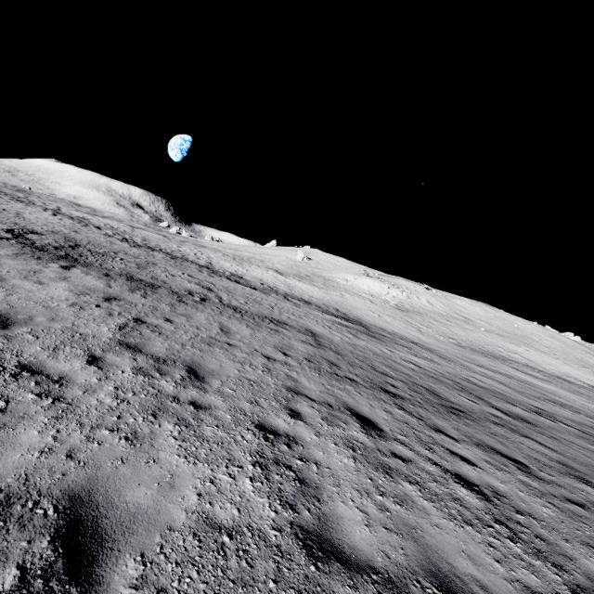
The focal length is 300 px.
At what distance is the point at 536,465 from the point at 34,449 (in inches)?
420

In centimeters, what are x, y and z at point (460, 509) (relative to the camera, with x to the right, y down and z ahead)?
(272, 352, 493)

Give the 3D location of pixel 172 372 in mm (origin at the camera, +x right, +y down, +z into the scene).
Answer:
(-2701, 1637, 6426)

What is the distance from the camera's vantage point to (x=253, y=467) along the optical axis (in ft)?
14.3

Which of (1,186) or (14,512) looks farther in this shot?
(1,186)

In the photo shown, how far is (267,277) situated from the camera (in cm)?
4050

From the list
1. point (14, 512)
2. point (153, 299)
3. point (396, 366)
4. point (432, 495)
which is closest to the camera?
point (14, 512)

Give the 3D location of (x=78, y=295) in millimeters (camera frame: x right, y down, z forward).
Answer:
(-6974, -44, 9477)

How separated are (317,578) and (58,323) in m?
7.43

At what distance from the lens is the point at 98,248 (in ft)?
67.7

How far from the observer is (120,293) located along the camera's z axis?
11.2 m

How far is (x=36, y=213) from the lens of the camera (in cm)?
2970

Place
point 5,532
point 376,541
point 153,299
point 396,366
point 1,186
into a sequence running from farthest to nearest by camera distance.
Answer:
point 1,186, point 396,366, point 153,299, point 376,541, point 5,532

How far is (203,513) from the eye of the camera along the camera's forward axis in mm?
3359

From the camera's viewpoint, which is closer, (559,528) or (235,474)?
(235,474)

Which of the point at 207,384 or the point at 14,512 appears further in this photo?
the point at 207,384

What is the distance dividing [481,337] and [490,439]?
1473 inches

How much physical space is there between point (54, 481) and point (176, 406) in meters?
2.10

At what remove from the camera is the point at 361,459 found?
5434 mm

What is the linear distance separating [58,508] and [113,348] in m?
4.25

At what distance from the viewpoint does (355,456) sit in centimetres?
550

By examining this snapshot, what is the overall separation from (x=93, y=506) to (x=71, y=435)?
122 centimetres

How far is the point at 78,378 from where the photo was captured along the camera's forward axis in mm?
5137
